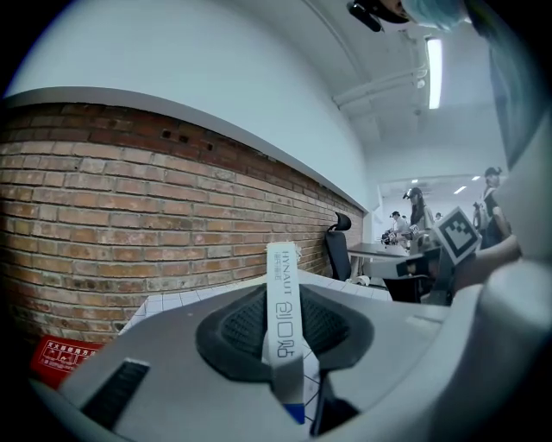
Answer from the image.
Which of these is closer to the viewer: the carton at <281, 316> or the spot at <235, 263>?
The carton at <281, 316>
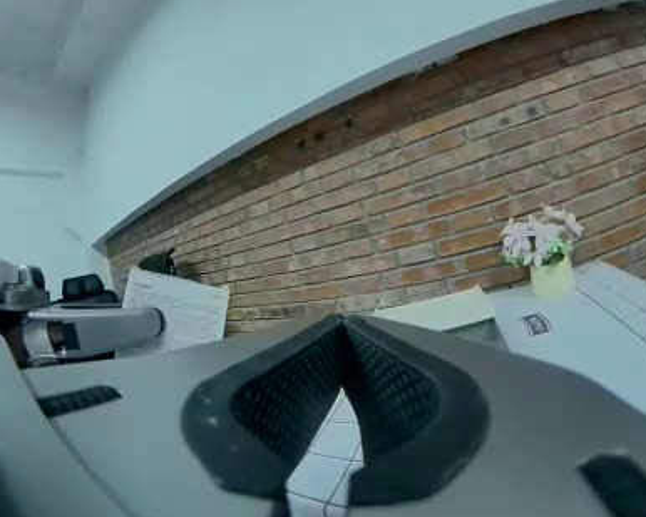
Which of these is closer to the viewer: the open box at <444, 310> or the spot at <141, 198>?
The open box at <444, 310>
